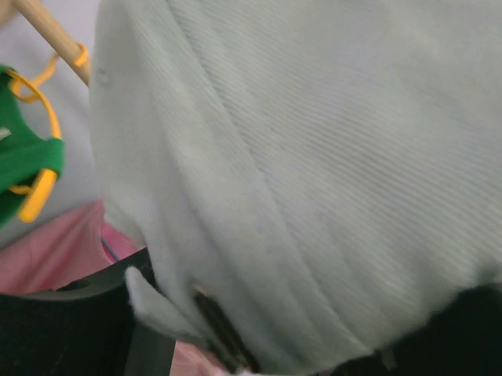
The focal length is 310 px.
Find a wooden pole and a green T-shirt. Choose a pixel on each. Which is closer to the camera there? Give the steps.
Wooden pole: pixel (47, 31), depth ≈ 40.1 cm
Green T-shirt: pixel (27, 164), depth ≈ 30.7 cm
Comparison: 30.7 < 40.1
Closer: green T-shirt
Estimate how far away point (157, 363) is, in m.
0.09
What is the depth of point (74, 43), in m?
0.41
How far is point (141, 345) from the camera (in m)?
0.07
